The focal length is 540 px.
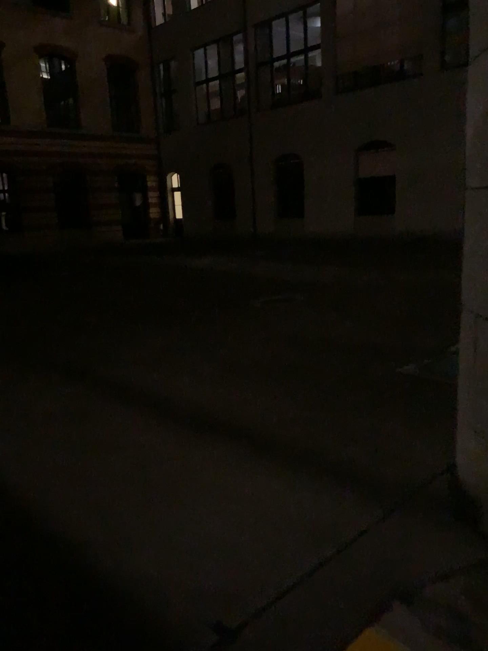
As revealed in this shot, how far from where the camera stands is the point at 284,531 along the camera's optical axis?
2.42 metres

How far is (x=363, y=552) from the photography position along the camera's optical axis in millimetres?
2238

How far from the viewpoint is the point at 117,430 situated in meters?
3.77

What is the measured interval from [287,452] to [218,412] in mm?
886

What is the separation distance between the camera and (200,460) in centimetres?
320

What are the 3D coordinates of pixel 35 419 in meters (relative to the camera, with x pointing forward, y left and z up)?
(4.08, 1.56, -0.76)

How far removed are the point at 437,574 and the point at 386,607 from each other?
279 millimetres

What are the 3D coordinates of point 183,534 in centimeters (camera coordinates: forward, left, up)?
(245, 27, -98)

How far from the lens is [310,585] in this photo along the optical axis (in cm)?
207

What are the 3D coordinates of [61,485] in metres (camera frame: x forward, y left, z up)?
(3.03, 1.02, -0.94)

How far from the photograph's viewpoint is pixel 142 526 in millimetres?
2547

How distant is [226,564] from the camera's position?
87.4 inches

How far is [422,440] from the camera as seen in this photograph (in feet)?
10.6

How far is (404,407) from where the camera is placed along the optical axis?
12.3 ft
